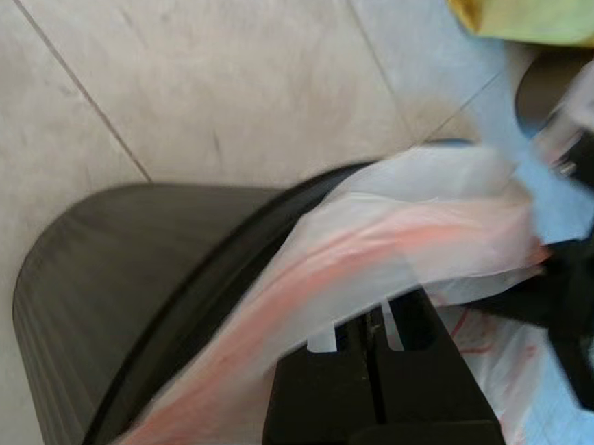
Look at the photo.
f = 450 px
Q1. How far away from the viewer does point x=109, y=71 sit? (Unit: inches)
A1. approx. 15.2 in

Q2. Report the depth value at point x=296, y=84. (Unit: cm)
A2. approx. 48.0 cm

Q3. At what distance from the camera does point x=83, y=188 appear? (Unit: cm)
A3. approx. 37.9 cm

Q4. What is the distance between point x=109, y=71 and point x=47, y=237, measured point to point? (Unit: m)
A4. approx. 0.149 m

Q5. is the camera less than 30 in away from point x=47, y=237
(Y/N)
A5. Y

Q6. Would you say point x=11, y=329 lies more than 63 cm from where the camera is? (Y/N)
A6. N

